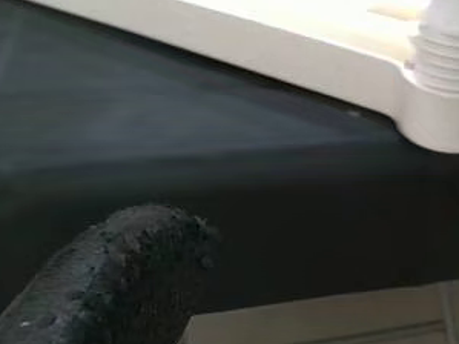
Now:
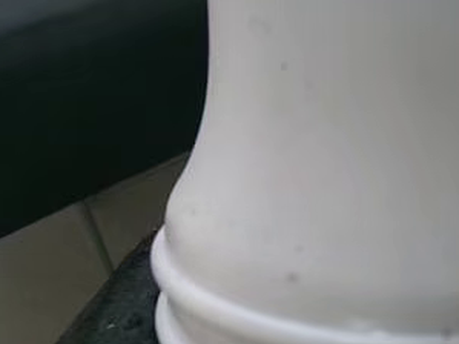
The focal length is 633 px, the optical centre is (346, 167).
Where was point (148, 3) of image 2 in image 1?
[288, 167]
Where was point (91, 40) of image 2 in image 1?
[225, 185]
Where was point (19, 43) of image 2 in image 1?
[162, 171]
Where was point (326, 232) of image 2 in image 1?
out of view
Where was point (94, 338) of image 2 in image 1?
on the gripper
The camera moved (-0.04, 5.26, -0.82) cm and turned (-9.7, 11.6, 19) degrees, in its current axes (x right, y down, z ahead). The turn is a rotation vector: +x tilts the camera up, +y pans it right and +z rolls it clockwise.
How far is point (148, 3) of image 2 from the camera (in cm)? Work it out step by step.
In image 1: (288, 167)
Lens distortion: small
Without the rotation = (288, 167) rotated by (9.7, -11.6, -19) degrees = (140, 100)
Parallax in y = 100 - 3 = 97 px
Pixels from centre = 100 - 167 = -67 px
Depth = (focal length * move down - pixels from centre * move ahead) / parallax = (633 * 5.26 - (-67) * (-0.82)) / 97 = (3329.58 - 54.94) / 97 = 3274.64 / 97 = 33.8 cm
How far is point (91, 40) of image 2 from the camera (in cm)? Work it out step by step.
In image 1: (225, 185)
Lens distortion: small
Without the rotation = (225, 185) rotated by (9.7, -11.6, -19) degrees = (82, 140)
Parallax in y = 140 - 40 = 100 px
Pixels from centre = 140 - 167 = -27 px
Depth = (focal length * move down - pixels from centre * move ahead) / parallax = (633 * 5.26 - (-27) * (-0.82)) / 100 = (3329.58 - 22.14) / 100 = 3307.44 / 100 = 33.1 cm
